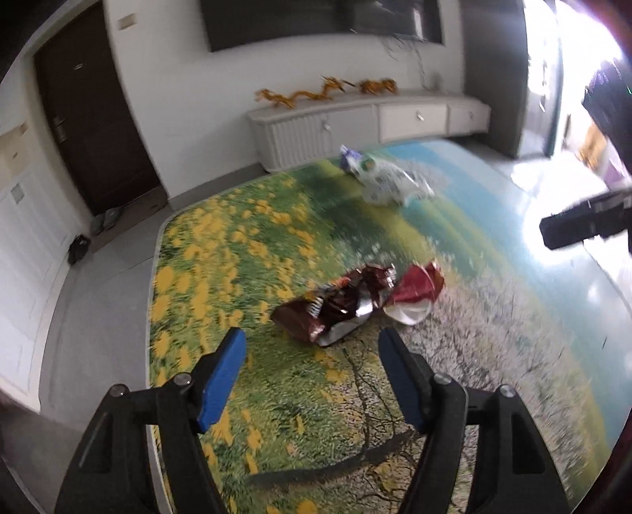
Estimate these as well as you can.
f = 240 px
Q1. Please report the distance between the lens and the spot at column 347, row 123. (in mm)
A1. 1070 millimetres

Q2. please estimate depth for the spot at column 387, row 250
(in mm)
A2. 237 millimetres

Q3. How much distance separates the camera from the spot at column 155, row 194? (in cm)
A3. 154.5 centimetres

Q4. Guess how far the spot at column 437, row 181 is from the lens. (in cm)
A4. 31.1 centimetres

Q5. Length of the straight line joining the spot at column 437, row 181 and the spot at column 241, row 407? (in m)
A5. 0.368 metres

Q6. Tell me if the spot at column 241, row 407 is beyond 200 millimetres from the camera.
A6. No

